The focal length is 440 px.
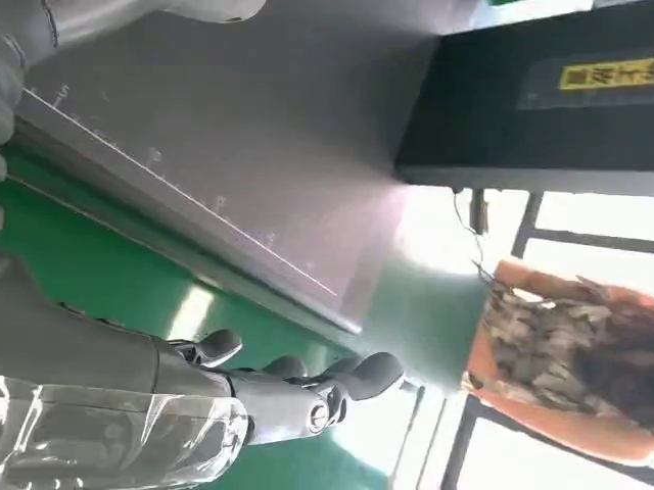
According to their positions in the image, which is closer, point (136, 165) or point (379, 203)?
point (136, 165)

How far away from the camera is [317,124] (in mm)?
315

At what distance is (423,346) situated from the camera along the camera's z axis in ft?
1.92

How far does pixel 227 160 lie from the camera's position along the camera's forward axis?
0.25 metres

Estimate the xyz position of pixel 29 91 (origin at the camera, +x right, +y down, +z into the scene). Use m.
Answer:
(-0.118, -0.061, 0.167)

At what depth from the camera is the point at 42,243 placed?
0.21 meters

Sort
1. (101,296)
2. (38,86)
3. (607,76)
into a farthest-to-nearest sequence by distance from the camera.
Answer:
(607,76)
(101,296)
(38,86)

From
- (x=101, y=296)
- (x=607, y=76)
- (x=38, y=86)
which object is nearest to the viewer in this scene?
(x=38, y=86)

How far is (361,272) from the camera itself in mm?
399

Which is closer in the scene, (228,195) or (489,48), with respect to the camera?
(228,195)

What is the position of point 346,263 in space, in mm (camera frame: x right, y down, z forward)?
(16, 16, 378)

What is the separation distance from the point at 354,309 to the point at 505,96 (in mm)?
219

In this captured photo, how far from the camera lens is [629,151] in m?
0.30

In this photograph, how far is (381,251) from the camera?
1.394 ft

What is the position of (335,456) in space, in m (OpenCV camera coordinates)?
(0.008, 0.213, 0.442)

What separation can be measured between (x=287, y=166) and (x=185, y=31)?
0.11 meters

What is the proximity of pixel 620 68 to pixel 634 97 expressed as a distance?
0.03 metres

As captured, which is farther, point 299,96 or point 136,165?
point 299,96

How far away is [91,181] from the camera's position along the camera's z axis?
202 mm

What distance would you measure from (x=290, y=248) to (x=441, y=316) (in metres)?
0.37

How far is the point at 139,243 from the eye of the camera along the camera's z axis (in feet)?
0.81

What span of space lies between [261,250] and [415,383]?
0.38 m
